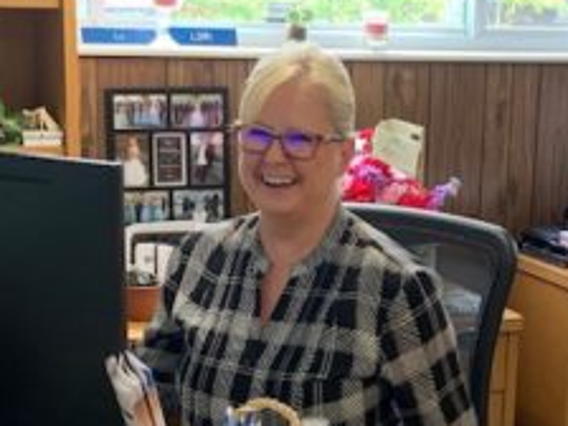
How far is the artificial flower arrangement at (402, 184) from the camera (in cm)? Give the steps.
Opposite edges: (345, 172), (462, 183)
Real size ≈ 25.8 cm
Apparent size = √((462 - 345)² + (183 - 172)²) = 118 px
Focal length ≈ 1510 px
Depth = focal length × real size / apparent size = 1510 × 25.8 / 118 = 330.2 cm
